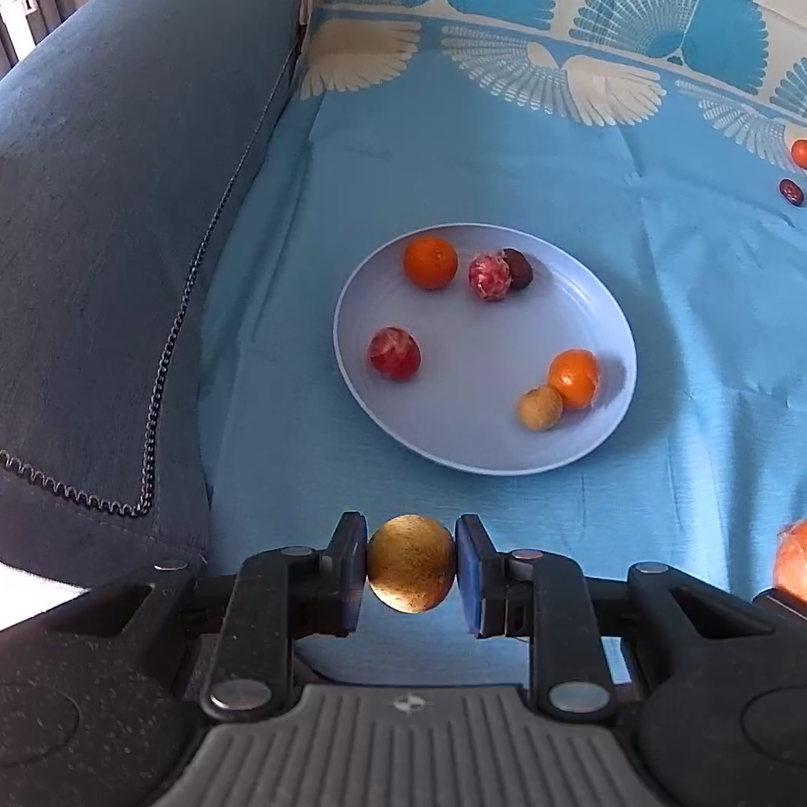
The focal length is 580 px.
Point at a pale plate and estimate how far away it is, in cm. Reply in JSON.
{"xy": [352, 304], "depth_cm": 37.2}
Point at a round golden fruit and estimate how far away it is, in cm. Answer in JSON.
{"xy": [411, 565], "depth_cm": 13.2}
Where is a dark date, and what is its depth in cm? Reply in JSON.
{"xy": [792, 191], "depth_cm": 50.3}
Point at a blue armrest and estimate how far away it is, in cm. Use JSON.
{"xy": [106, 197], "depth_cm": 26.0}
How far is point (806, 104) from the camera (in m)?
0.59
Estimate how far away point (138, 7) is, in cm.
33.6
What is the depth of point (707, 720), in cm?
5.1
